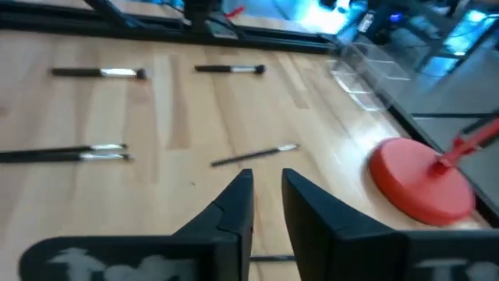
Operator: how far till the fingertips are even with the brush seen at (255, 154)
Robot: Looks like 0.227m.
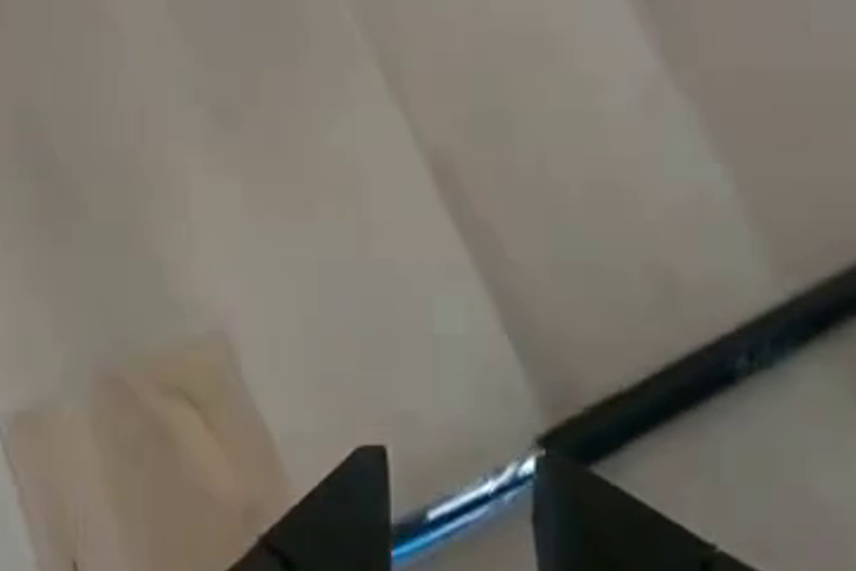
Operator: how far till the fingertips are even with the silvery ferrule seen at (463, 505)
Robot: Looks like 0.013m.
